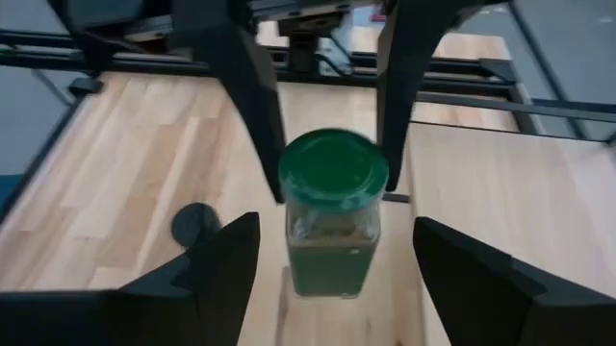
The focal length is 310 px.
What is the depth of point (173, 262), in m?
0.07
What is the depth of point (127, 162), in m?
0.46
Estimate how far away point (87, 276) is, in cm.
36.9
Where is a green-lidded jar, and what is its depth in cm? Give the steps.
Pixel: (332, 168)
Edge pixels: (287, 213), (378, 213)
Size in the image = 378 − 287 = 91 px
Real size ≈ 3.8 cm
Distance = focal length × real size / size in the image = 310 × 3.8 / 91 = 12.9 cm
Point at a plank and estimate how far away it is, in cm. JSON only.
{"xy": [518, 188], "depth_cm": 27.8}
